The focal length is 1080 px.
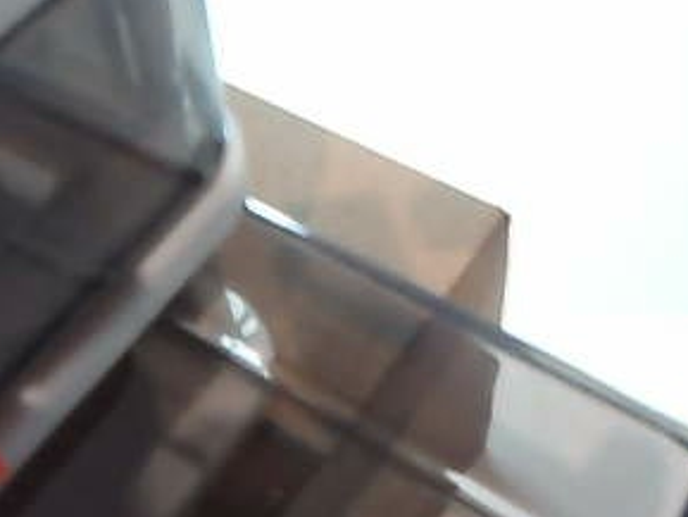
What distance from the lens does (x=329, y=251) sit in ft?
0.625

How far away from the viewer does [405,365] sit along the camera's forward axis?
18.4 centimetres

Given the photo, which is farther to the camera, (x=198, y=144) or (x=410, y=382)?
(x=410, y=382)

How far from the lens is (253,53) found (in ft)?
1.176

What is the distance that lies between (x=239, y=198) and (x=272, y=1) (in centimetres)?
26.0

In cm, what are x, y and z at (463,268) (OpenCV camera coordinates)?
(2.1, 0.2, 19.0)

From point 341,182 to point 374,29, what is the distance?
6.77 inches

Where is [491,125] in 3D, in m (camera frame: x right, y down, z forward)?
(0.046, -0.041, 0.334)

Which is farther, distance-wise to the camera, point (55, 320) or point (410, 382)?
point (410, 382)

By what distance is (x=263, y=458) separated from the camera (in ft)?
0.557

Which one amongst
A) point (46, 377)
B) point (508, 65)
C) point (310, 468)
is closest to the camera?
point (46, 377)

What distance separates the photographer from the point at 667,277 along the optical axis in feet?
0.977

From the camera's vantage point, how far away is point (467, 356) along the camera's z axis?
211 mm

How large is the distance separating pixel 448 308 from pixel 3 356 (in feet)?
0.318

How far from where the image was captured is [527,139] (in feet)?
1.083

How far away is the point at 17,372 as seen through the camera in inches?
4.32

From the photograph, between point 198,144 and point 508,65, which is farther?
point 508,65

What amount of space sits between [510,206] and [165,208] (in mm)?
207

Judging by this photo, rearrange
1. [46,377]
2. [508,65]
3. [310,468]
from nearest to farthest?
[46,377]
[310,468]
[508,65]

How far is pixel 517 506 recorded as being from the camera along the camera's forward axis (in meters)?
0.259

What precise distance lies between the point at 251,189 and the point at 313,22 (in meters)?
0.176

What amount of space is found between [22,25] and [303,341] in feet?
0.348

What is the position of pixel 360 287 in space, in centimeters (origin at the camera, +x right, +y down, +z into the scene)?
(0.3, 0.5, 18.9)
